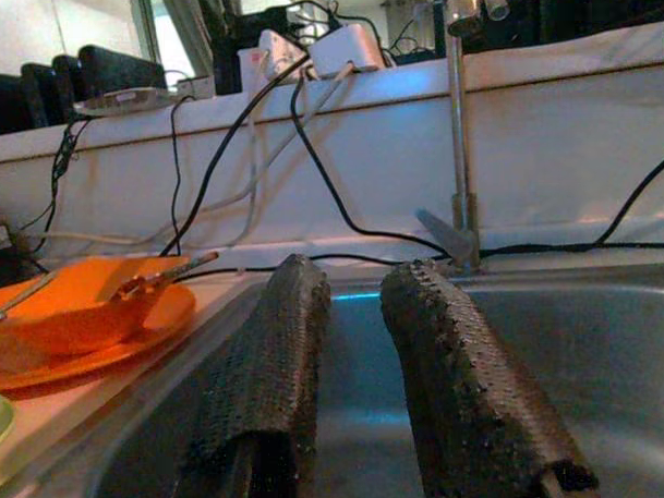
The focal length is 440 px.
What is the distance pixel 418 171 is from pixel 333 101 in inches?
5.15

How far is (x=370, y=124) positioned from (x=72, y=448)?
16.64 inches

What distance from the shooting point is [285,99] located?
0.524m

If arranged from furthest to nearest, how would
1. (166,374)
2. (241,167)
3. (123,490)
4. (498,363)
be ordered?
(241,167) > (166,374) > (123,490) > (498,363)

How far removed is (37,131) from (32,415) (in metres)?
0.489

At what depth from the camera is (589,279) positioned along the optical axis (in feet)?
1.431

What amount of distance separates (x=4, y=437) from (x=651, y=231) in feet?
2.014

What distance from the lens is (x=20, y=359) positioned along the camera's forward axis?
1.261 feet

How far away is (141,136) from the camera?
58.9cm

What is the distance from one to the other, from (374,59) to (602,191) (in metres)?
0.297

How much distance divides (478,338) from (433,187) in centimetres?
46.7

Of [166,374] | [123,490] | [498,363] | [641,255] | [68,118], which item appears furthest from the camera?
[68,118]

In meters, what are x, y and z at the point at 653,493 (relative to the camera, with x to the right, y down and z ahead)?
(0.291, 0.221, 0.396)

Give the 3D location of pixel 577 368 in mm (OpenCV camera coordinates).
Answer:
(251, 123, 444)

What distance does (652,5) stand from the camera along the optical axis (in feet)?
1.434

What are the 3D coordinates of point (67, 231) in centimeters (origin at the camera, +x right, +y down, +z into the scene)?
(-41.9, -2.8, 67.5)

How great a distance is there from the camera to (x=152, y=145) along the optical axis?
59.4 cm

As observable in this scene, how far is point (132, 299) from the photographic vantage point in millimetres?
383

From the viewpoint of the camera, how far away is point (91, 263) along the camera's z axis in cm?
51.0

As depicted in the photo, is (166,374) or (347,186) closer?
(166,374)

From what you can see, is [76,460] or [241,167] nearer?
[76,460]

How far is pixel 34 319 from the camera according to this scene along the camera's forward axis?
34.2cm
